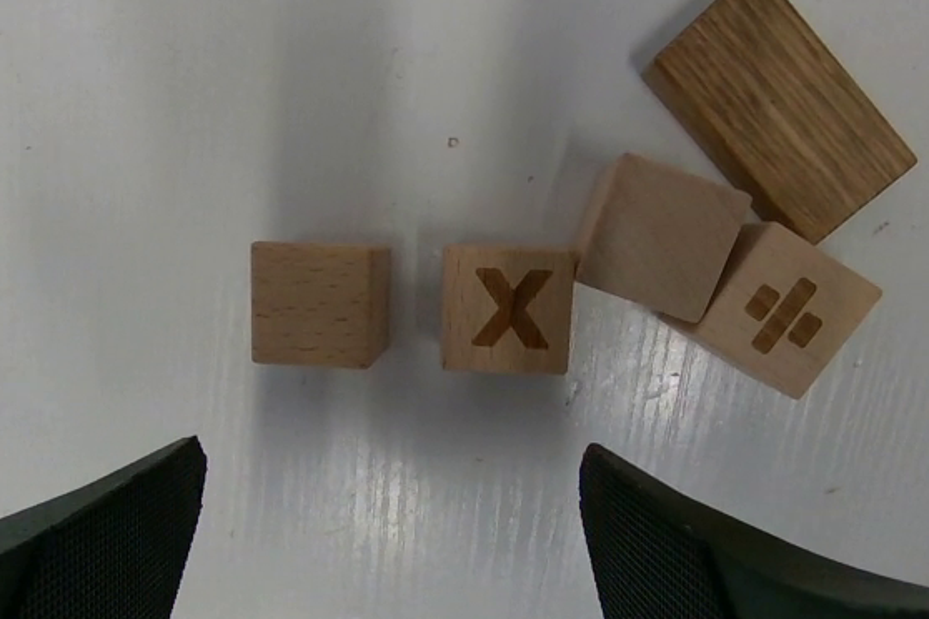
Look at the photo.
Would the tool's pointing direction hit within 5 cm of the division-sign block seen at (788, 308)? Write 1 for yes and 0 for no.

0

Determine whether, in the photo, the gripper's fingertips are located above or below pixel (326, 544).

above

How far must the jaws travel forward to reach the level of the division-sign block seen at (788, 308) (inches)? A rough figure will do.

1

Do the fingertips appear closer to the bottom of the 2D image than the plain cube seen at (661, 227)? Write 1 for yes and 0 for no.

1

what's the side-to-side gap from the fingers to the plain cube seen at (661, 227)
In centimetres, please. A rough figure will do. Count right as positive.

+6

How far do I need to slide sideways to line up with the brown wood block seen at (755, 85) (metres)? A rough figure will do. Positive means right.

+0.08

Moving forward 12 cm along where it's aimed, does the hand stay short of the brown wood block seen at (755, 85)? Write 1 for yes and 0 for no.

0

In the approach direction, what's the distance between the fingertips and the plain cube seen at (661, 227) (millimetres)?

37

